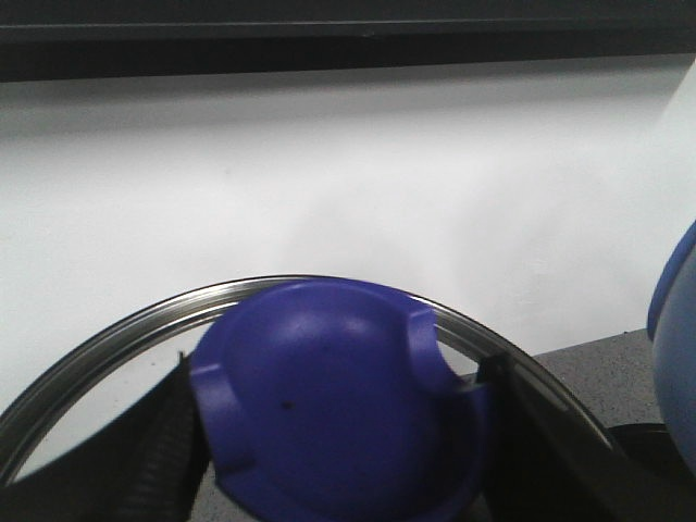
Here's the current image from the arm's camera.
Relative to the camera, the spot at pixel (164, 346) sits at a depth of 37.3 centimetres.
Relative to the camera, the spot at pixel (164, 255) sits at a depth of 34.0 centimetres.
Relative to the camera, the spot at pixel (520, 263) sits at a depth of 46.4 centimetres.
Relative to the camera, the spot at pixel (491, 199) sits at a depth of 41.8 centimetres.
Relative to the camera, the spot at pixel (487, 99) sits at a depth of 37.5 centimetres.
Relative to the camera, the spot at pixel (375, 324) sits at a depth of 12.3 centimetres.
